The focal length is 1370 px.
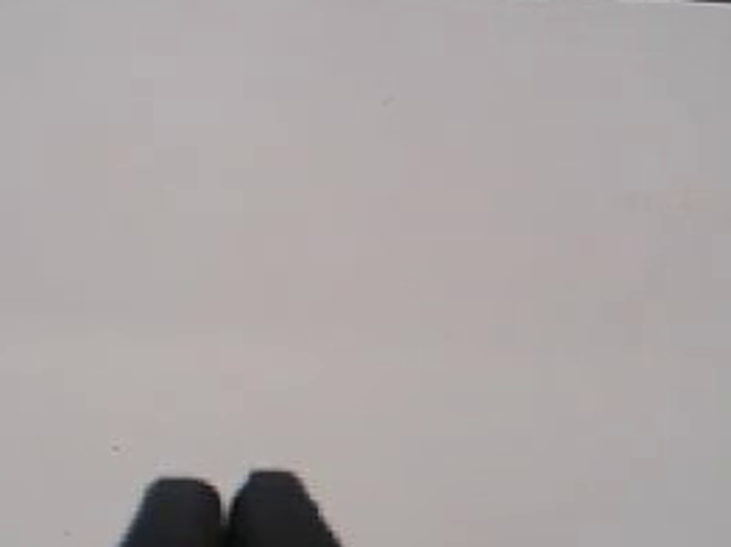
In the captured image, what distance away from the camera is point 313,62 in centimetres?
60.3

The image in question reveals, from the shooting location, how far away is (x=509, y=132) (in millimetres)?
567

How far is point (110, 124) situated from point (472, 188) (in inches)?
5.71

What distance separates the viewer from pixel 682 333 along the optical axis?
0.464 metres

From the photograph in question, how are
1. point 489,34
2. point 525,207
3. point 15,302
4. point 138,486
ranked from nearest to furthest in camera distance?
point 138,486
point 15,302
point 525,207
point 489,34

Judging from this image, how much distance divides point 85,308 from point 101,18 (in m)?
0.225

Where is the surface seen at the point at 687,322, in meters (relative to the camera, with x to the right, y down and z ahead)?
(0.105, 0.016, 0.469)

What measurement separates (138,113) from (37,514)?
0.230 m

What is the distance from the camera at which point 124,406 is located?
40.1 cm

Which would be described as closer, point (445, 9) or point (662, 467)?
point (662, 467)

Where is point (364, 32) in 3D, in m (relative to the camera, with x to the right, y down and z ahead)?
(-0.001, -0.111, 0.636)

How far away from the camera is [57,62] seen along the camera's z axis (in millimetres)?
579

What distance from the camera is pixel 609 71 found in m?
0.627

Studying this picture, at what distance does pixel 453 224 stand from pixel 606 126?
0.110 m

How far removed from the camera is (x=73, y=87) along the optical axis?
561mm

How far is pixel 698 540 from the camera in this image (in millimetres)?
385

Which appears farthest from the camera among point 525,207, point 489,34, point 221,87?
point 489,34

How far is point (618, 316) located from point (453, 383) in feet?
0.234

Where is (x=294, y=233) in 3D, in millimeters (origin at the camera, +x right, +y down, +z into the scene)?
(-25, -14, 489)

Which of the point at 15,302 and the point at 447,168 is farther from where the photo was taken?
the point at 447,168

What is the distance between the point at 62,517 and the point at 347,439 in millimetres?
87

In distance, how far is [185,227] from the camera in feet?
1.584

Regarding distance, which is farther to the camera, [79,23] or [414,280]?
[79,23]
